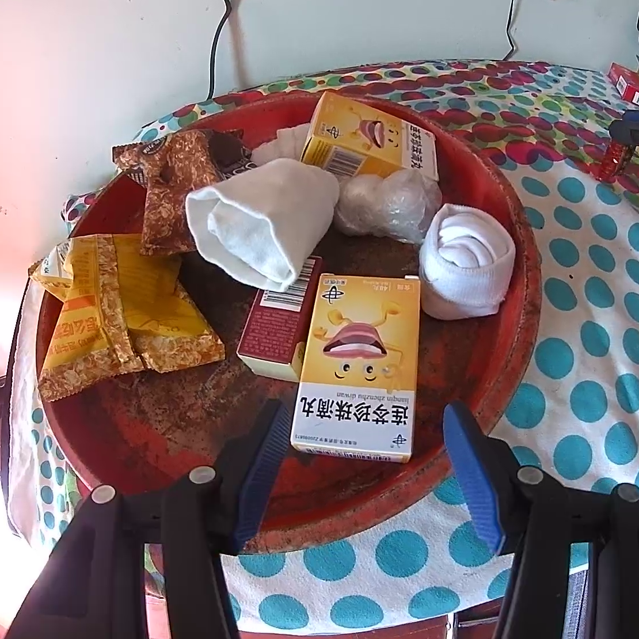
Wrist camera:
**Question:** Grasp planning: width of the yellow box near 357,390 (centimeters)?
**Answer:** 5.0 centimeters

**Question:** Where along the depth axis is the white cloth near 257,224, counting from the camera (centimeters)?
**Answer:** 14.7 centimeters

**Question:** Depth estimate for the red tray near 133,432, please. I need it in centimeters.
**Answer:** 16.7 centimeters

